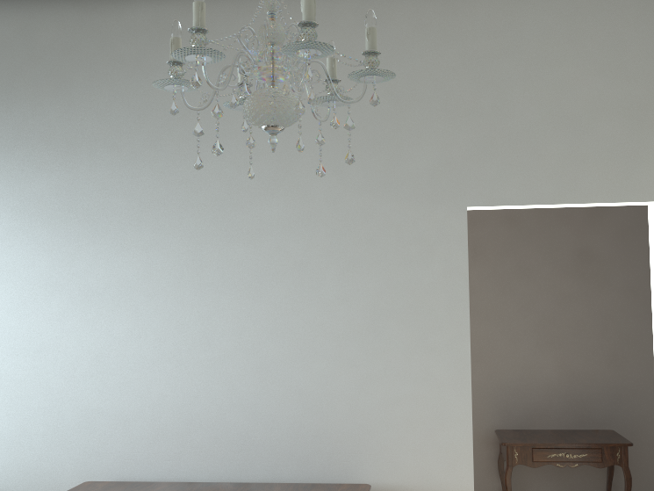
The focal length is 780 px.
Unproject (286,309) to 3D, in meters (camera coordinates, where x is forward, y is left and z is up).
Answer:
(3.94, 0.20, -0.33)

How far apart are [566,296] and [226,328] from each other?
256 centimetres

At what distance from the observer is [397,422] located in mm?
3825

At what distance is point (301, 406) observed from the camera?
3.89 meters

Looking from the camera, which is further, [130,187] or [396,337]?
[130,187]

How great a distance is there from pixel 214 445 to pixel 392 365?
3.25 feet

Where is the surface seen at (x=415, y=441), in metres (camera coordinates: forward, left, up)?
(3.80, -0.44, -0.96)

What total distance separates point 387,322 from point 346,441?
62 centimetres

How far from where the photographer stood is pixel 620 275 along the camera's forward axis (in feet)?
17.4

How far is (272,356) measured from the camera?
3.93m

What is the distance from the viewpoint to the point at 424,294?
3.86m

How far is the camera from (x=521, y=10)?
3.90 meters

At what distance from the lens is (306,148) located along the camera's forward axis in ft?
13.1

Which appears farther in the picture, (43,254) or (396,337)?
(43,254)

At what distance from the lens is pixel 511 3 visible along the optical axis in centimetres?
392

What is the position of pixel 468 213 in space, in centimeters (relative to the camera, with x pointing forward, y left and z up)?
(547, -100, 23)

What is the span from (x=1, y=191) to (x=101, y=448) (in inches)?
57.5

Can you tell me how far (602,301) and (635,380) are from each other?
1.88 feet

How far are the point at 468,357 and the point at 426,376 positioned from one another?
23 centimetres

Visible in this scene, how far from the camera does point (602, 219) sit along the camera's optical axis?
5.34 meters
